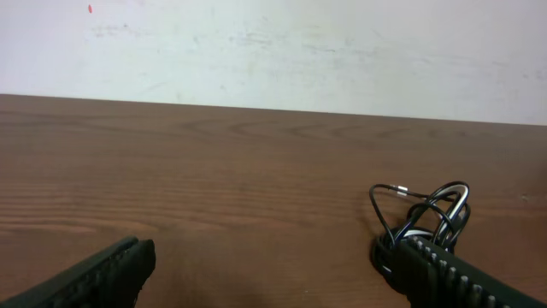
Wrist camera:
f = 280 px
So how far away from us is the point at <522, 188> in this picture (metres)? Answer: 0.479
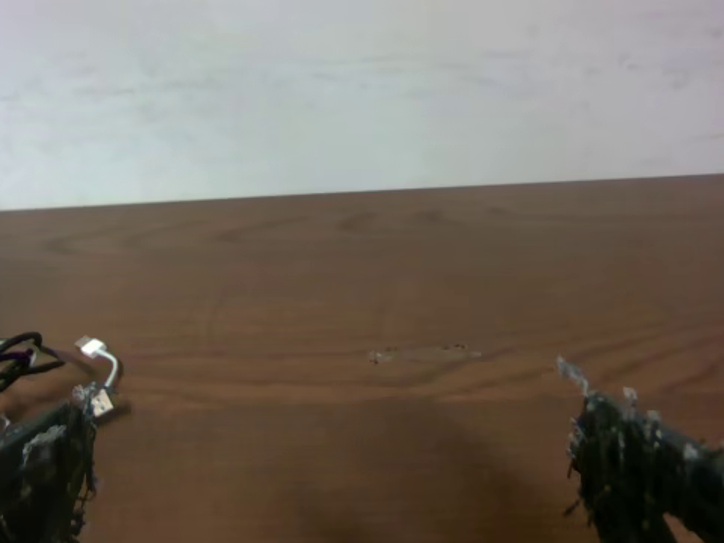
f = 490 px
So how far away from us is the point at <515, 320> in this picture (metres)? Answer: 0.397
